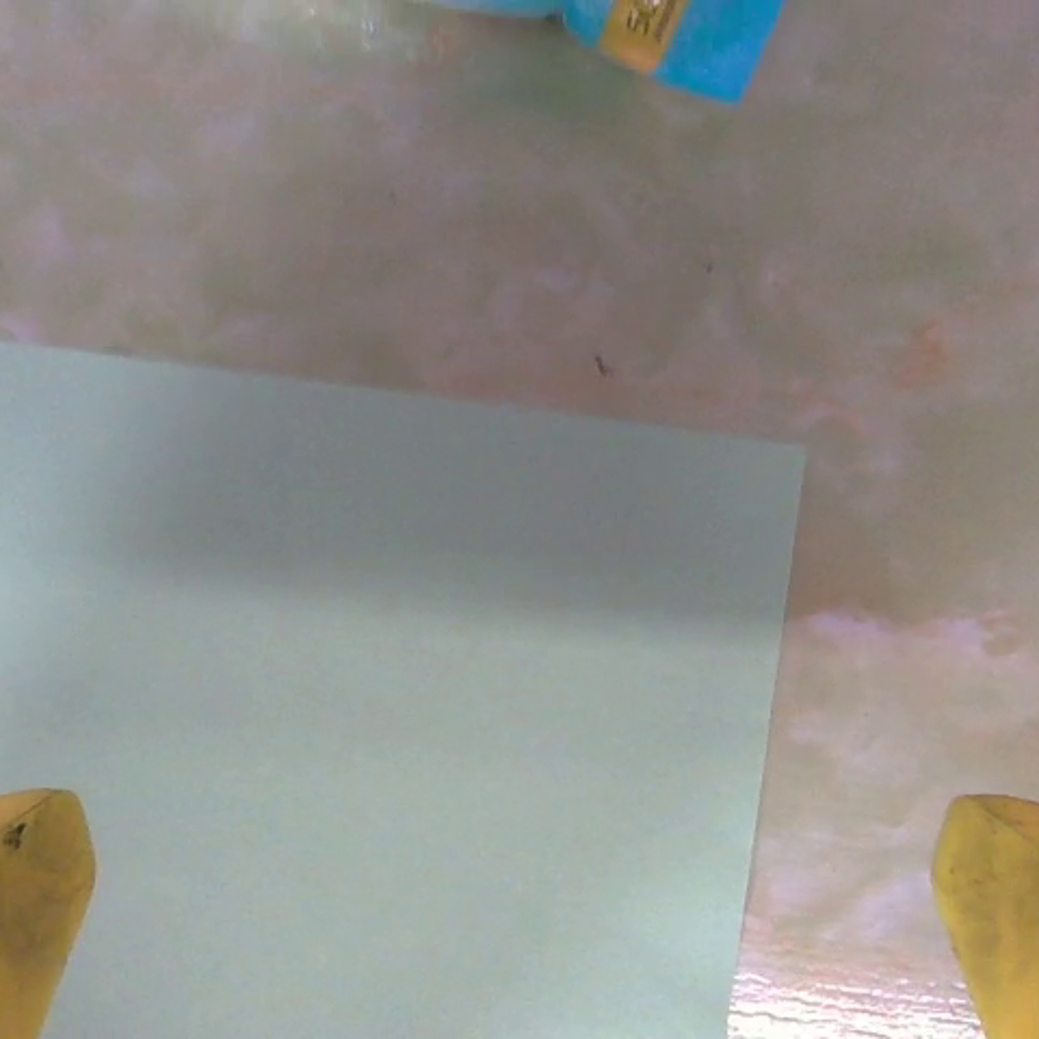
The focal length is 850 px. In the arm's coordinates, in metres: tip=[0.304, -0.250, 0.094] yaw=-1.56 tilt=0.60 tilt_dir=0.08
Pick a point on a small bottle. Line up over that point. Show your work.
Small bottle: at (700, 44)
Spot straight below the gripper: (529, 698)
Offset right in the image ≈ 0.032 m
Offset up in the image ≈ 0.127 m
Image right, in the arm's axes = (cos(yaw), sin(yaw)) = (cos(-1.56), sin(-1.56)) = (0.011, -1.000)
Image up, in the arm's axes = (-sin(yaw), cos(yaw)) = (1.000, 0.011)
Move = offset right · image right + offset up · image up = 0.032 · (0.011, -1.000) + 0.127 · (1.000, 0.011) = (0.127, -0.031) m
New position = tip + move = (0.304, -0.250) + (0.127, -0.031) = (0.431, -0.281) m
Length of the move = √(0.127² + (-0.031)²) = 0.131 m
Lined up to begin with (within 0.02 m)? 0.131 ≥ 0.02, so no
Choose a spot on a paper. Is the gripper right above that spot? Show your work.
Paper: at (397, 680)
Spot straight below the gripper: (529, 698)
Offset right in the image ≈ -0.028 m
Offset up in the image ≈ 0.003 m
Image right, in the arm's axes = (cos(yaw), sin(yaw)) = (cos(-1.56), sin(-1.56)) = (0.011, -1.000)
Image up, in the arm's axes = (-sin(yaw), cos(yaw)) = (1.000, 0.011)
Move = offset right · image right + offset up · image up = -0.028 · (0.011, -1.000) + 0.003 · (1.000, 0.011) = (0.003, 0.028) m
New position = tip + move = (0.304, -0.250) + (0.003, 0.028) = (0.307, -0.222) m
Length of the move = √(0.003² + 0.028²) = 0.028 m
Lined up (within 0.02 m)? 0.028 ≥ 0.02, so no
